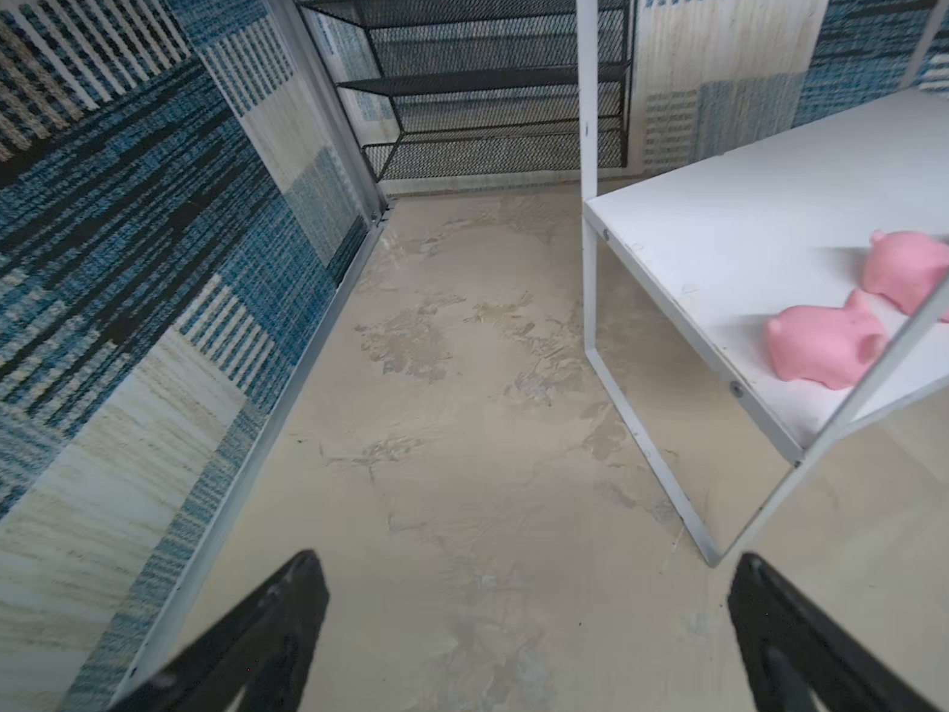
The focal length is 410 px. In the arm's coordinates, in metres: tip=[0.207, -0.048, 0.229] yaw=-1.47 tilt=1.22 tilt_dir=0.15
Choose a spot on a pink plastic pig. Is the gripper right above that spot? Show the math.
Pink plastic pig: at (827, 343)
Spot straight below the gripper: (567, 686)
Gap right in the image ≈ 0.118 m
Gap up in the image ≈ 0.083 m
Image right, in the arm's axes = (cos(yaw), sin(yaw)) = (cos(-1.47), sin(-1.47)) = (0.101, -0.995)
Image up, in the arm's axes = (-sin(yaw), cos(yaw)) = (0.995, 0.101)
Move = gap right × image right + gap up × image up = 0.118 × (0.101, -0.995) + 0.083 × (0.995, 0.101) = (0.095, -0.109) m
New position = tip + move = (0.207, -0.048) + (0.095, -0.109) = (0.302, -0.157) m
Length of the move = √(0.095² + (-0.109)²) = 0.145 m
Lined up (within 0.02 m)? 0.145 ≥ 0.02, so no
